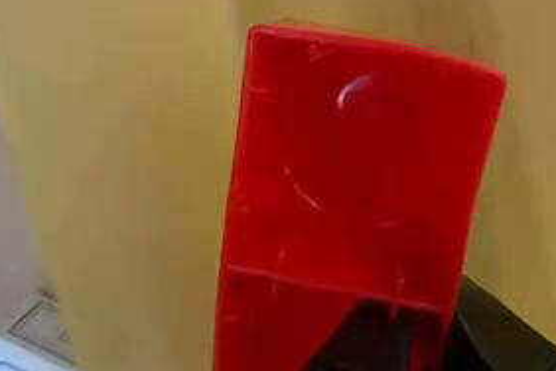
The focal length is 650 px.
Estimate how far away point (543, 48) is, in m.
0.13
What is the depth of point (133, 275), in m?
0.15
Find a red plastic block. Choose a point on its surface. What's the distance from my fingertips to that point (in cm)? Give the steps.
Where the fingertips would meet: at (433, 311), depth ~ 10.9 cm
Red plastic block: at (369, 113), depth ~ 8.3 cm
Forward = object depth - fingertip depth = 8.3 - 10.9 = -2.6 cm
Right of the fingertips ~ -1.1 cm
Down from the fingertips ~ -3.0 cm
Total distance = sqrt(forward**2 + right**2 + down**2) = sqrt((-2.6)**2 + (-1.1)**2 + (-3.0)**2) = 4.1 cm
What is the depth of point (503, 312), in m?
0.09
